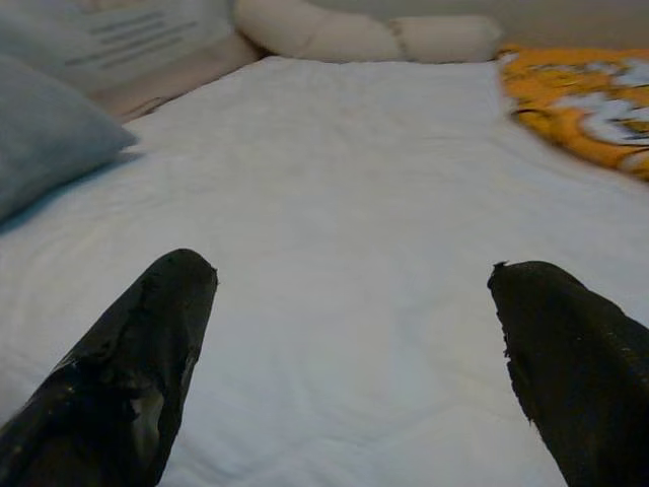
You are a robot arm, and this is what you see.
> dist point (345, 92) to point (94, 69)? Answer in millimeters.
511 mm
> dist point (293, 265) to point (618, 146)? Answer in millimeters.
483 mm
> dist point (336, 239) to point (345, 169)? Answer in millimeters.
180 mm
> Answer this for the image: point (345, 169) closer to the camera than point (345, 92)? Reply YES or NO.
YES
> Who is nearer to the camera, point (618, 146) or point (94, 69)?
point (618, 146)
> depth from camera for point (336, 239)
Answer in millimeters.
480 mm
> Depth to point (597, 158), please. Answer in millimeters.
594 mm
